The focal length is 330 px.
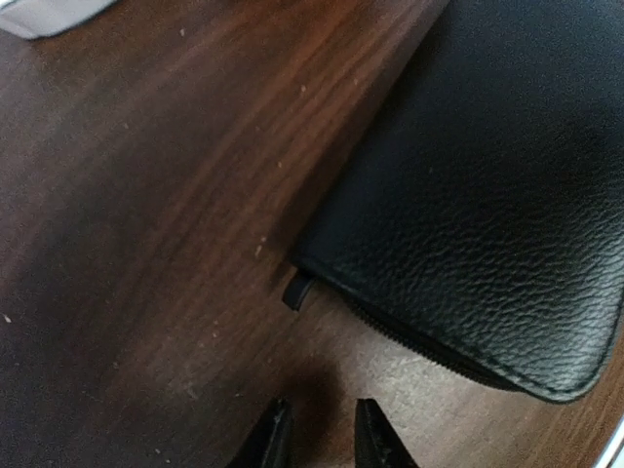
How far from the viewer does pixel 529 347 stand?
74mm

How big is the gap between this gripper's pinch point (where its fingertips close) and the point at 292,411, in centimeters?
2.0

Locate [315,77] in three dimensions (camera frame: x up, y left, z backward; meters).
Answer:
(0.071, 0.002, -0.127)

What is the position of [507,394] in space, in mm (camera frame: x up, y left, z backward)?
(-64, -80, -114)

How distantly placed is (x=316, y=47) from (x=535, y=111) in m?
0.096

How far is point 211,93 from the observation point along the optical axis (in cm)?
12.3

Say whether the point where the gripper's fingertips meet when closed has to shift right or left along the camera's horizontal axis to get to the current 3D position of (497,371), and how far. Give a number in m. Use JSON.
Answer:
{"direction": "right", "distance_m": 0.046}

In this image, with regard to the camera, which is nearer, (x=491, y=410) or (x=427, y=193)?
(x=427, y=193)

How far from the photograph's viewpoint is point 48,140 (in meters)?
0.116

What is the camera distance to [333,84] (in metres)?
0.127

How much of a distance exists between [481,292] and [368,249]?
0.033m

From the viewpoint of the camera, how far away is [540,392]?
7.0 centimetres

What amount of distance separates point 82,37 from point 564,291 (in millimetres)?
245

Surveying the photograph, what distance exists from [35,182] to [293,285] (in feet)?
0.434

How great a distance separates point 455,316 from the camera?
8.0cm

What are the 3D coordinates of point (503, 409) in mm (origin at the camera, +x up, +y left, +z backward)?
(-70, -78, -113)

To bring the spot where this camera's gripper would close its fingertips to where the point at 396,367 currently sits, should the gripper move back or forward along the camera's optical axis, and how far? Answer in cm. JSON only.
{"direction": "forward", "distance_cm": 2.0}

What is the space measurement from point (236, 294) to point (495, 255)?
0.280 ft

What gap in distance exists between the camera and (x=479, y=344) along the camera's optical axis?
3.03 inches

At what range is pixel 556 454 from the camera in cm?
11.1

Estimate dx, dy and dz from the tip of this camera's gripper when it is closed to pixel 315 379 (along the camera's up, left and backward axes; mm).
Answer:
(5, 3, -17)

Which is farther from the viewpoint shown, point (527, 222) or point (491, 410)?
point (491, 410)

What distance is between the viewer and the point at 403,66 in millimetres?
131

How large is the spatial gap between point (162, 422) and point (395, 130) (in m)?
0.135
